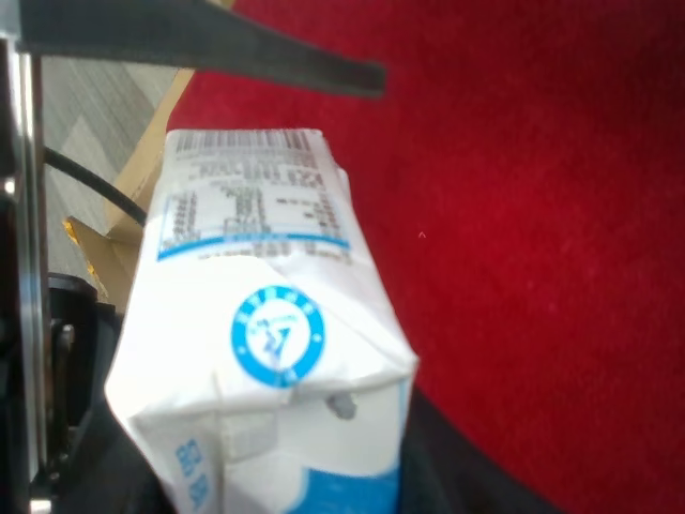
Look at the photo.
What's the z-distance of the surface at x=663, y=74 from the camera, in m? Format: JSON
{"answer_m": 0.343}
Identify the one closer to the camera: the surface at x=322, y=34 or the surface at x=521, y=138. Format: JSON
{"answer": "surface at x=521, y=138"}
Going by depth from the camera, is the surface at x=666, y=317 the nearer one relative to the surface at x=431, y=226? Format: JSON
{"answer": true}
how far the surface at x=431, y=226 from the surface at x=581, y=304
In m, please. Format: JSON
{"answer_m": 0.106}
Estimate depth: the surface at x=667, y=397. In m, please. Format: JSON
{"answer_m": 0.330}
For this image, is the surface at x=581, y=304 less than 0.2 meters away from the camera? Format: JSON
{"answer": false}
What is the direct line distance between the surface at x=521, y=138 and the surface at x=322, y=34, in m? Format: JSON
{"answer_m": 0.184}
